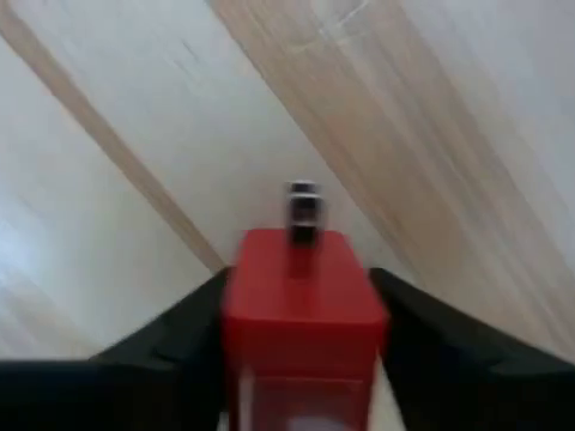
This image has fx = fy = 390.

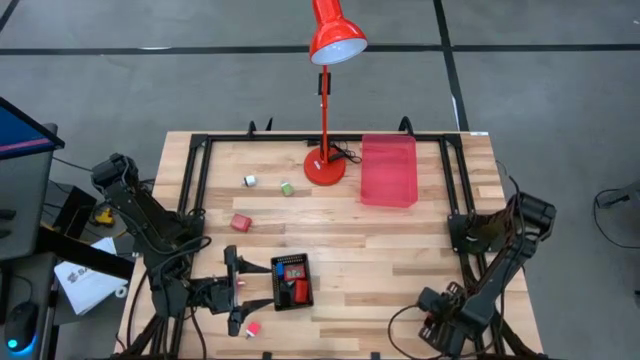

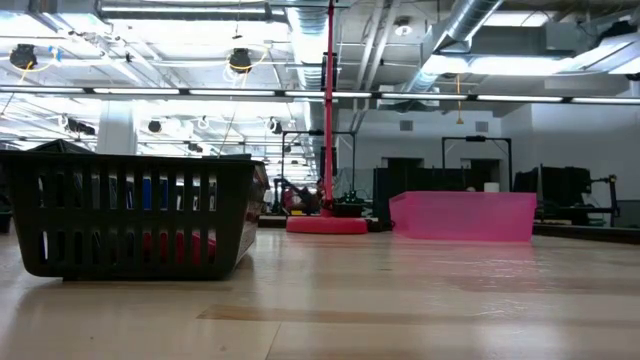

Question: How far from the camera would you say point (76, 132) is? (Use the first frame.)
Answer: ~9.0 centimeters

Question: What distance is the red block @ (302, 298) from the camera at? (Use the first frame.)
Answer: ~7.3 centimeters

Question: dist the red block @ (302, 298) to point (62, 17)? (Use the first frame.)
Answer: ~8.0 centimeters

